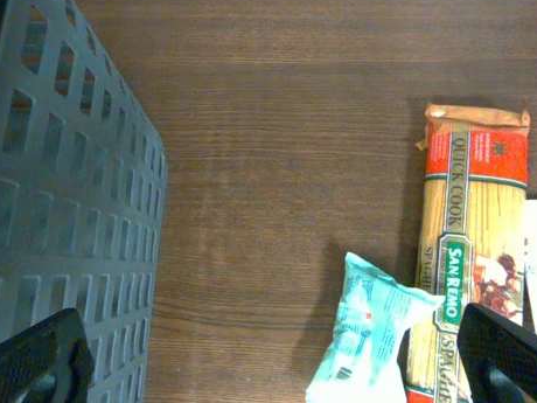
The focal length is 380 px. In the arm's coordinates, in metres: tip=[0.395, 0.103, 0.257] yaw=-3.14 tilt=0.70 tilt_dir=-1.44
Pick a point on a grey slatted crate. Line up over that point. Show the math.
Grey slatted crate: pixel (54, 250)
Spot straight below the gripper: (302, 296)
Offset right in the image ~ -0.112 m
Offset up in the image ~ 0.025 m
Image right, in the arm's axes = (cos(yaw), sin(yaw)) = (cos(-3.14), sin(-3.14)) = (-1.000, -0.002)
Image up, in the arm's axes = (-sin(yaw), cos(yaw)) = (0.002, -1.000)
Move = offset right * image right + offset up * image up = -0.112 * (-1.000, -0.002) + 0.025 * (0.002, -1.000) = (0.112, -0.025) m
Target = tip + move = (0.395, 0.103) + (0.112, -0.025) = (0.507, 0.078) m
Distance to move = sqrt(0.112**2 + (-0.025)**2) = 0.115 m
Already lined up (within 0.02 m)? 0.115 >= 0.02, so no
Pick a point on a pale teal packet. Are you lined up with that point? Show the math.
Pale teal packet: pixel (383, 307)
Spot straight below the gripper: (302, 296)
Offset right in the image ~ 0.067 m
Offset up in the image ~ -0.007 m
Image right, in the arm's axes = (cos(yaw), sin(yaw)) = (cos(-3.14), sin(-3.14)) = (-1.000, -0.002)
Image up, in the arm's axes = (-sin(yaw), cos(yaw)) = (0.002, -1.000)
Move = offset right * image right + offset up * image up = 0.067 * (-1.000, -0.002) + (-0.007) * (0.002, -1.000) = (-0.067, 0.007) m
Target = tip + move = (0.395, 0.103) + (-0.067, 0.007) = (0.328, 0.110) m
Distance to move = sqrt((-0.067)**2 + 0.007**2) = 0.067 m
Lined up (within 0.02 m)? 0.067 >= 0.02, so no
